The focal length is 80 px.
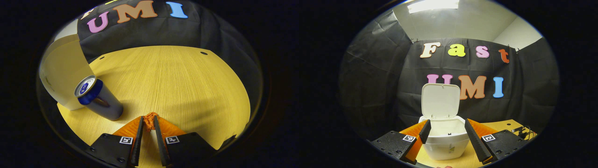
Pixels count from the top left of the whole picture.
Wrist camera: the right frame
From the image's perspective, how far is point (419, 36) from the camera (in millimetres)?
1525

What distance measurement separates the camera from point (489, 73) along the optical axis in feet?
2.488

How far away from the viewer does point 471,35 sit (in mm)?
1554

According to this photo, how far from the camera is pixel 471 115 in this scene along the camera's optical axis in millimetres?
762

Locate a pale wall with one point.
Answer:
(518, 35)

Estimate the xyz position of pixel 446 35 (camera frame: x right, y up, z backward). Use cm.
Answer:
(-5.8, 154.7, -160.8)

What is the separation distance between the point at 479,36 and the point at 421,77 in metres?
2.028

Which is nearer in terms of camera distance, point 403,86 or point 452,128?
point 452,128

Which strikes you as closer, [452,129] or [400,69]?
[452,129]

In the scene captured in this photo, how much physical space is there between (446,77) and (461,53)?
389mm

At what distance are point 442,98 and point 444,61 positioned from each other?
0.634 m

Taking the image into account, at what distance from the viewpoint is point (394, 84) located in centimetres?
72.2

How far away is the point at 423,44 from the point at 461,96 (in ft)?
3.267

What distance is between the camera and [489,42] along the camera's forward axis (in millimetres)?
797

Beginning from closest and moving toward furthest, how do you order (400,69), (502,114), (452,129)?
(452,129), (502,114), (400,69)

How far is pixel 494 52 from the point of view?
2.507 feet

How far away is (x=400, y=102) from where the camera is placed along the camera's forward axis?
0.776m

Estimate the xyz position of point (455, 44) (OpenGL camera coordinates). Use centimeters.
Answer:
(8.8, 61.3, -85.2)

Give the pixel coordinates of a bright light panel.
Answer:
[433, 3]
